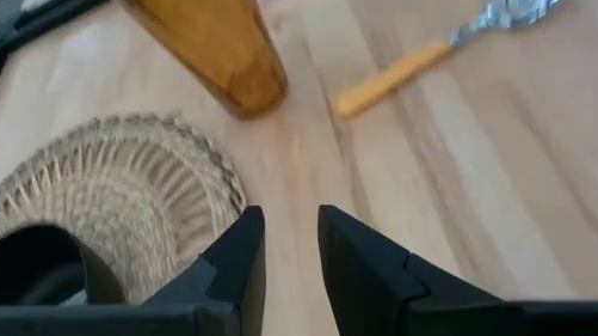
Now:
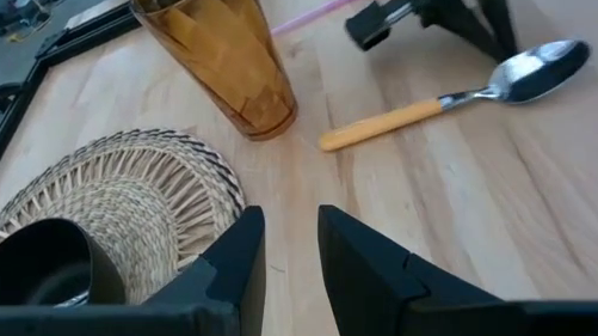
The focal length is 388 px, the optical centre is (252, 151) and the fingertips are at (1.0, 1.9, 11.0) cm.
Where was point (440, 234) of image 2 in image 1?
[453, 208]
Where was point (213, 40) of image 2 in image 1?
[194, 12]
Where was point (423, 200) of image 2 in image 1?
[431, 173]
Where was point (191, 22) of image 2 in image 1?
out of view
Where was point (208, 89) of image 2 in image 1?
[191, 67]
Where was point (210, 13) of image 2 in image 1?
out of view
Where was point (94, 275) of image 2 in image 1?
[89, 277]
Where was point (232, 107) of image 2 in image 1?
[219, 85]
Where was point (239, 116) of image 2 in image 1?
[227, 95]
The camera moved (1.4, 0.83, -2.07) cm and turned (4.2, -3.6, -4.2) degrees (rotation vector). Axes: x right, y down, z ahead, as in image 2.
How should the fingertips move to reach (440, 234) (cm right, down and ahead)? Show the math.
In image 1: (453, 208)
Lens distortion: small
Without the rotation = (453, 208) rotated by (-4.2, 3.6, 4.2) degrees = (482, 256)
Shift in x = 482 - 440 = 42 px
Pixels from centre = 482 - 252 = 230 px
Depth = (focal length · move right - pixels from centre · move ahead) / shift = (388 · 1.4 - 230 · (-2.07)) / 42 = (543.2 - (-476.1)) / 42 = 1019.3 / 42 = 24.3 cm
Right of the camera = (x - centre x) · depth / focal length = (440 - 252) · 24.3 / 388 = 11.8 cm
Down from the camera = (y - centre y) · depth / focal length = (234 - 151) · 24.3 / 388 = 5.2 cm
Offset = (right, down, depth) - fingertips = (11.8, 5.2, 24.3) - (1.0, 1.9, 11.0) = (10.8, 3.3, 13.3) cm
Is that point where the fingertips would close? no
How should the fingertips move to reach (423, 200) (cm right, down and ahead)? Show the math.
In image 1: (431, 173)
Lens distortion: small
Without the rotation = (431, 173) rotated by (-4.2, 3.6, 4.2) degrees = (460, 217)
Shift in x = 460 - 423 = 37 px
Pixels from centre = 460 - 252 = 208 px
Depth = (focal length · move right - pixels from centre · move ahead) / shift = (388 · 1.4 - 208 · (-2.07)) / 37 = (543.2 - (-430.56)) / 37 = 973.76 / 37 = 26.3 cm
Right of the camera = (x - centre x) · depth / focal length = (423 - 252) · 26.3 / 388 = 11.6 cm
Down from the camera = (y - centre y) · depth / focal length = (200 - 151) · 26.3 / 388 = 3.3 cm
Offset = (right, down, depth) - fingertips = (11.6, 3.3, 26.3) - (1.0, 1.9, 11.0) = (10.6, 1.4, 15.3) cm
Is that point where the fingertips would close? no
